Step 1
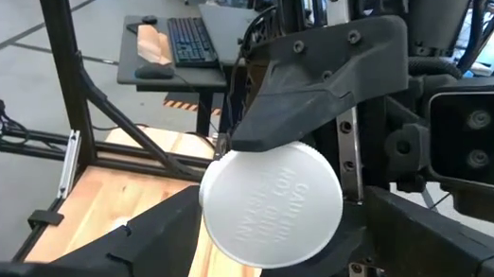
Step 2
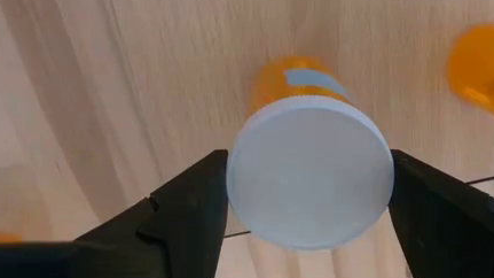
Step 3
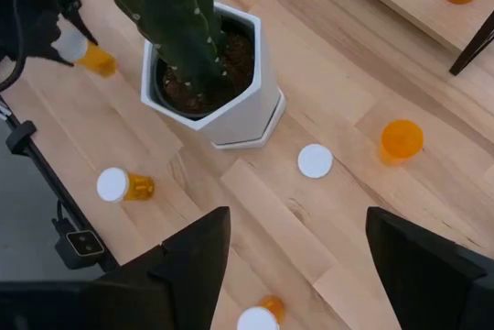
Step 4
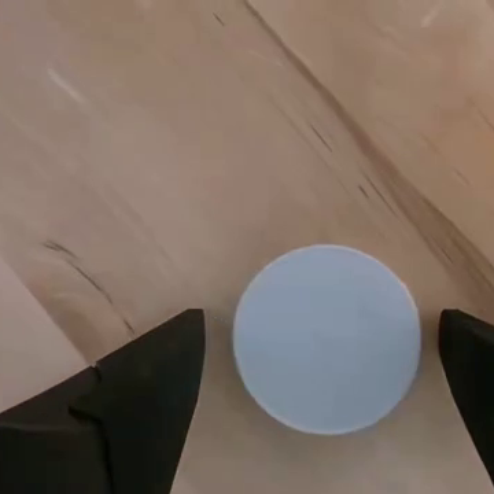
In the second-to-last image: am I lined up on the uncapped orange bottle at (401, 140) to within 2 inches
no
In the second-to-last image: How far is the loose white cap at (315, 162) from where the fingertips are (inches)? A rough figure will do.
11
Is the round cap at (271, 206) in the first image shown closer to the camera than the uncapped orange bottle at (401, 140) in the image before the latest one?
yes
